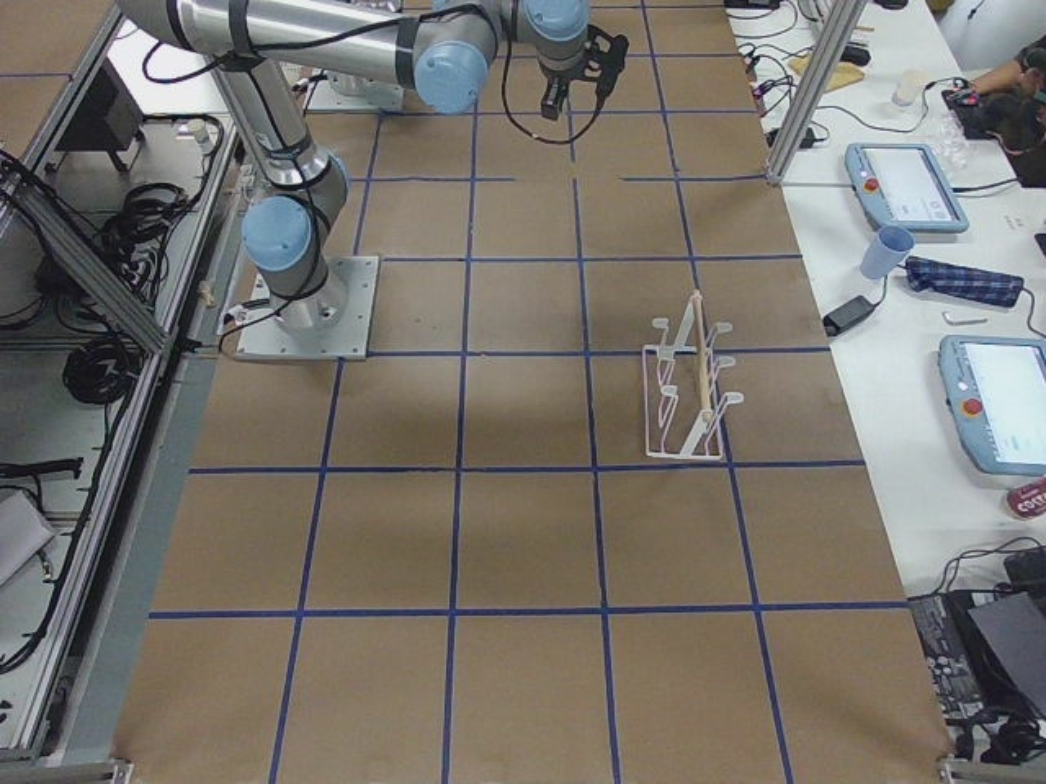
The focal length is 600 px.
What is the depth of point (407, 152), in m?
1.464
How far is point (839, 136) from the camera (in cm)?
160.0
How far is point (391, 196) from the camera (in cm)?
139.1
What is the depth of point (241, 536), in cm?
100.5
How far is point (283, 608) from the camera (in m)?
0.948
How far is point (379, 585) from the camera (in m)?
0.967
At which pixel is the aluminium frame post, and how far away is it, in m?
(831, 49), 1.130 m
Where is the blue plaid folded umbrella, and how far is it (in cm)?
(922, 273), 133.0 cm
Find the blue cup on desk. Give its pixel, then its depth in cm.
(888, 249), 129.7 cm
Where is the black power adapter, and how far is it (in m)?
(849, 314), 1.288 m
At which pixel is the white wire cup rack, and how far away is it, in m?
(683, 405), 1.117 m
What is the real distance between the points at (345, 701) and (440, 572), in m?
0.224
